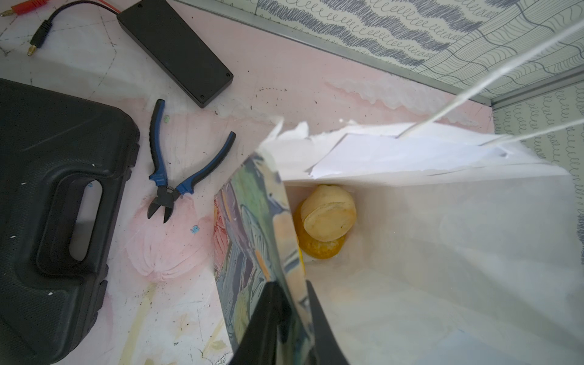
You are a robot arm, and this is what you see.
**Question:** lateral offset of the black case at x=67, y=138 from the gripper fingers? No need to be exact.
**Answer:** 8 in left to line up with the black case at x=67, y=138.

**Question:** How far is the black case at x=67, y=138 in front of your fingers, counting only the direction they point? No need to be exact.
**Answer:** 5 in more.

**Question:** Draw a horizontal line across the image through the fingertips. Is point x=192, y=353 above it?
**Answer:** No.

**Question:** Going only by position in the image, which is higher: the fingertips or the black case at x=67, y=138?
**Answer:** In the image, the black case at x=67, y=138 appears higher than the fingertips.

